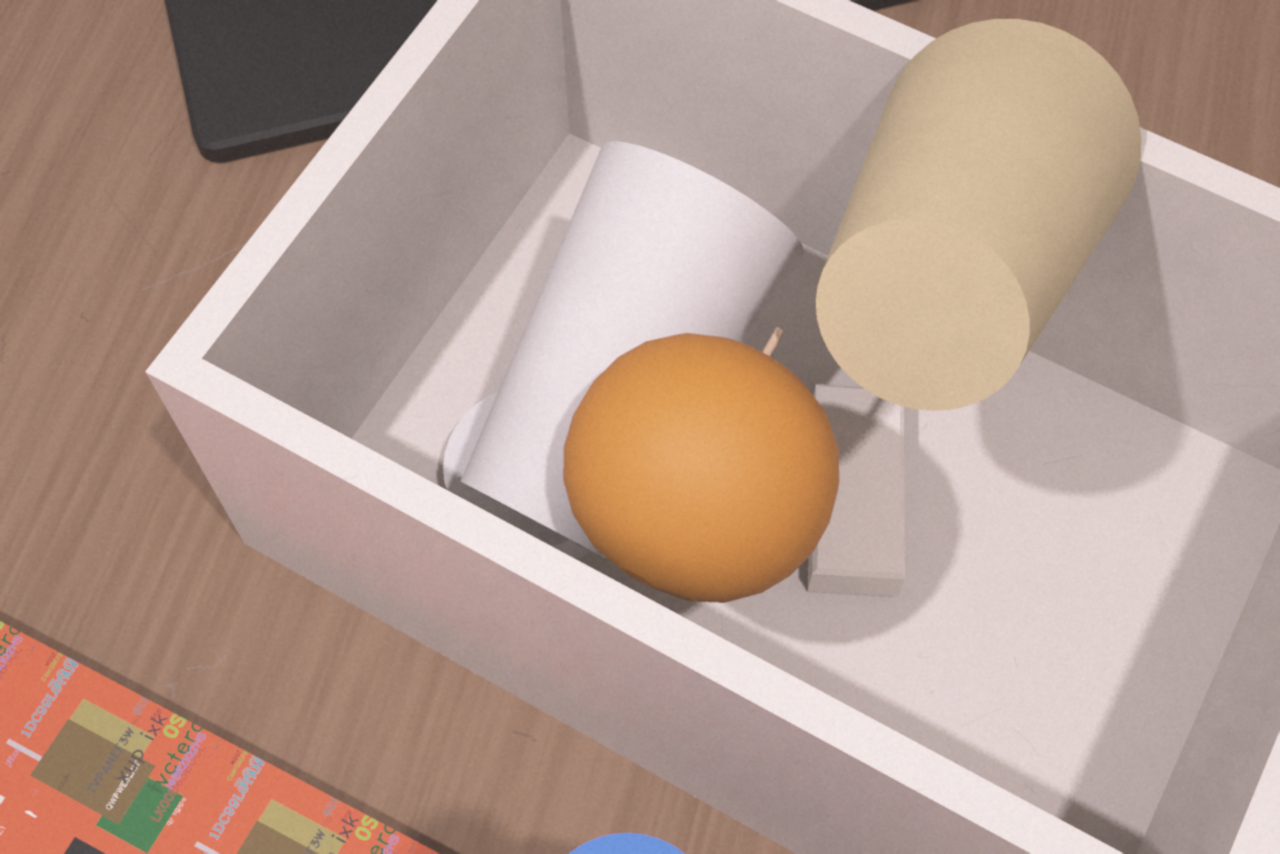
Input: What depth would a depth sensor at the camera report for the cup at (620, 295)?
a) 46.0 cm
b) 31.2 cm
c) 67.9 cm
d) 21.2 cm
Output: a)
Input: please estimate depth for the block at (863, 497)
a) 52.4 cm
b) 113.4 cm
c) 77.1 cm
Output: a)
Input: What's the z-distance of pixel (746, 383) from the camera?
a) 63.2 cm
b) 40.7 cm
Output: b)
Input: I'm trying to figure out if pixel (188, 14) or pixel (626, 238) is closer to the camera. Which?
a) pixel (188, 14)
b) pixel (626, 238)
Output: b)
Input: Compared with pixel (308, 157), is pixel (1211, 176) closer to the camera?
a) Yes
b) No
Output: a)
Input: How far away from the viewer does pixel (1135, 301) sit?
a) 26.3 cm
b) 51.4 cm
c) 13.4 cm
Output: b)
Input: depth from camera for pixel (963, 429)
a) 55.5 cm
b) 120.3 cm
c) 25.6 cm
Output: a)
